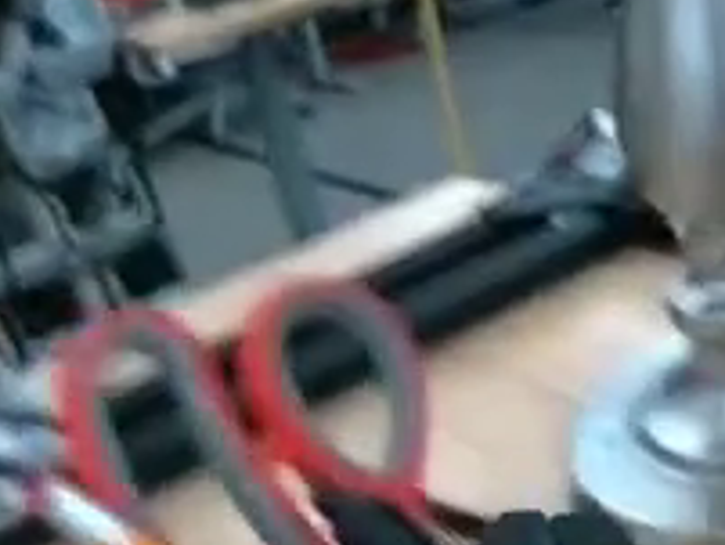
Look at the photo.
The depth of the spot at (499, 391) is 0.47m.
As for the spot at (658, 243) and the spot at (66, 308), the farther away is the spot at (66, 308).
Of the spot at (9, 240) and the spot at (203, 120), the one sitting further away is the spot at (203, 120).
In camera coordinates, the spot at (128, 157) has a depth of 2.10m.
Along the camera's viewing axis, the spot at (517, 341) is 0.51m out.
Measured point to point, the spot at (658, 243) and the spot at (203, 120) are 3.17m apart.
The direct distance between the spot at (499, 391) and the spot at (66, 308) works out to 1.72m.
